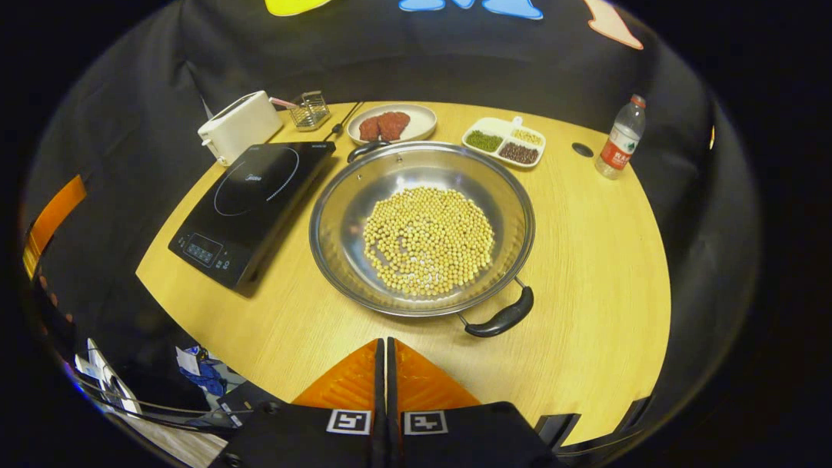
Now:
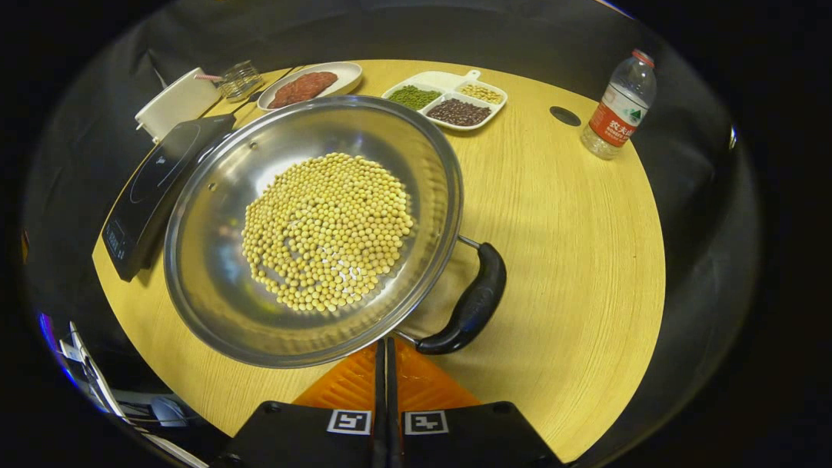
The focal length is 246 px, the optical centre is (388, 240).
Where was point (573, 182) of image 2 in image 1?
[594, 197]
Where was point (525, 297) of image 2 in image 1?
[583, 264]
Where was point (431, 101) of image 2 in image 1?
[498, 145]
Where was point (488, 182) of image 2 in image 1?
[548, 201]
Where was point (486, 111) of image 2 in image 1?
[535, 152]
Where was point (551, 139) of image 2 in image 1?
[576, 168]
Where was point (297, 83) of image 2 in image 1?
[379, 120]
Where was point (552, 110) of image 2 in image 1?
[573, 146]
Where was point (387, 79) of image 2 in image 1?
[454, 123]
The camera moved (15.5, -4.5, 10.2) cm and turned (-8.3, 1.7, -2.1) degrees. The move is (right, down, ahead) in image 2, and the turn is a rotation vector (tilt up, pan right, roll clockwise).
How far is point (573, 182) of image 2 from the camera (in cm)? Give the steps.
Same point in image 1: (594, 197)
Lens distortion: too large to triangulate
Depth ~ 22.3 cm
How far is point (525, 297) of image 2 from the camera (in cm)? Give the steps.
Same point in image 1: (583, 264)
Lens distortion: too large to triangulate
Depth ~ 18.2 cm
